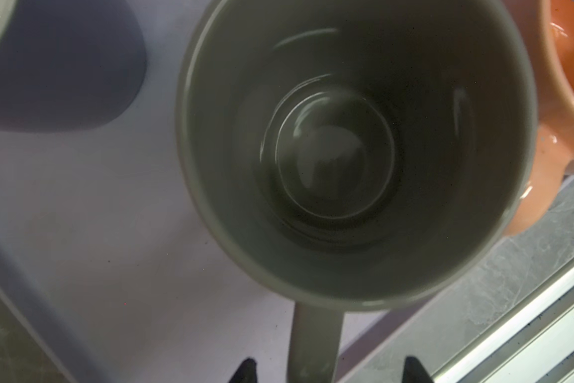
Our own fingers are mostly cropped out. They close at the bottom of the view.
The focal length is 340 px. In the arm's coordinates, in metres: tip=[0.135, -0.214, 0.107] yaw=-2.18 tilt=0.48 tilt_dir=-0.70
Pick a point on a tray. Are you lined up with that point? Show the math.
Tray: pixel (82, 224)
Going straight down, the gripper lands at: (327, 380)
Offset right in the picture: about -0.130 m
Offset up in the picture: about 0.034 m
Picture right, in the arm's axes = (cos(yaw), sin(yaw)) = (cos(-2.18), sin(-2.18)) = (-0.572, -0.820)
Picture up, in the arm's axes = (-sin(yaw), cos(yaw)) = (0.820, -0.572)
Move = offset right * picture right + offset up * picture up = -0.130 * (-0.572, -0.820) + 0.034 * (0.820, -0.572) = (0.102, 0.087) m
Target = tip + move = (0.135, -0.214) + (0.102, 0.087) = (0.237, -0.127) m
Length of the move = sqrt(0.102^2 + 0.087^2) = 0.134 m
Lined up (within 0.02 m)? 0.134 >= 0.02, so no
